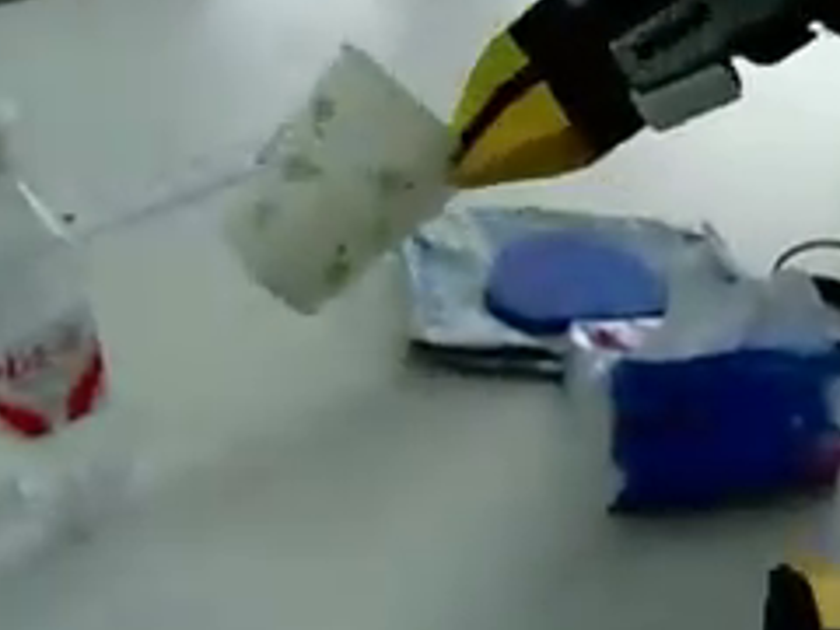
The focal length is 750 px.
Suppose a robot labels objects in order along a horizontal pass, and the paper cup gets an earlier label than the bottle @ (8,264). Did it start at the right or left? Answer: right
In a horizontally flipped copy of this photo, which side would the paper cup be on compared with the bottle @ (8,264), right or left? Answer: left
